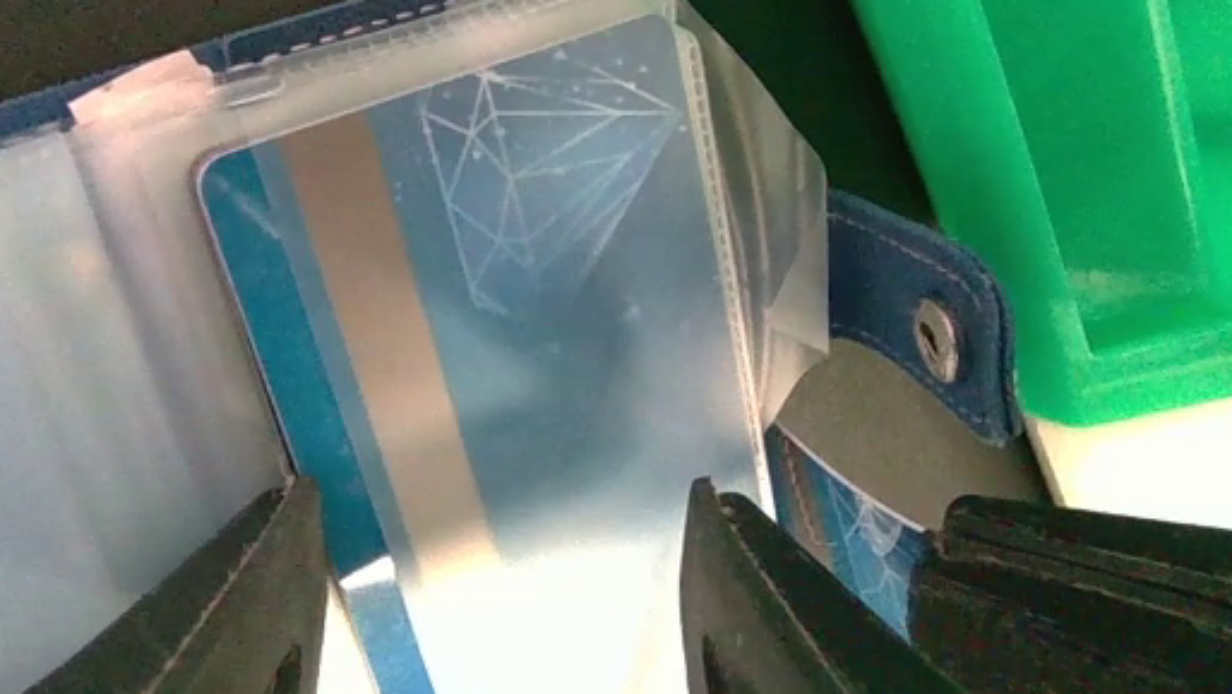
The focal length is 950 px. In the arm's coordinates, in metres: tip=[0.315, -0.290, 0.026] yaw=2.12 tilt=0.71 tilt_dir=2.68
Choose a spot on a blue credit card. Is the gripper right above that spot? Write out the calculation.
Blue credit card: at (474, 265)
Going straight down, the gripper lands at: (473, 520)
Offset right in the picture: about -0.001 m
Offset up in the picture: about 0.027 m
Picture right, in the arm's axes = (cos(yaw), sin(yaw)) = (cos(2.12), sin(2.12)) = (-0.522, 0.853)
Picture up, in the arm's axes = (-sin(yaw), cos(yaw)) = (-0.853, -0.522)
Move = offset right * picture right + offset up * picture up = -0.001 * (-0.522, 0.853) + 0.027 * (-0.853, -0.522) = (-0.023, -0.015) m
New position = tip + move = (0.315, -0.290) + (-0.023, -0.015) = (0.292, -0.305) m
Distance to move = sqrt((-0.023)^2 + (-0.015)^2) = 0.027 m
Lined up (within 0.02 m)? 0.027 >= 0.02, so no
